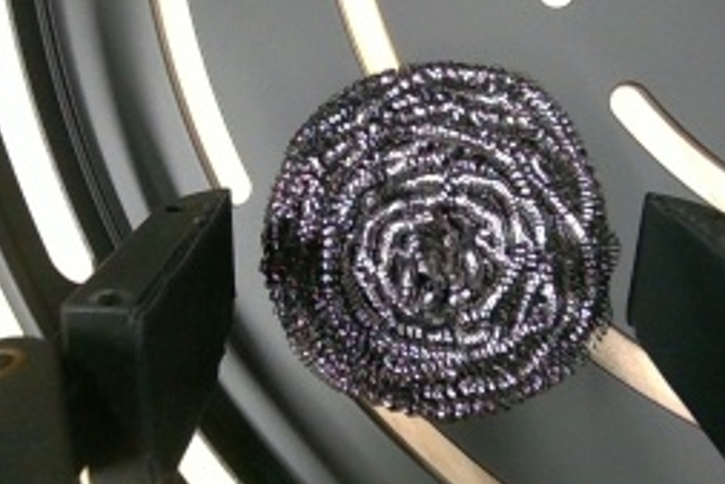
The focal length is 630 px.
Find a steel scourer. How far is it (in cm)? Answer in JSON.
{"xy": [434, 259], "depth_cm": 9.5}
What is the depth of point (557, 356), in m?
0.10
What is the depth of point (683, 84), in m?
0.13
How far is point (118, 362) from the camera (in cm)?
6.4
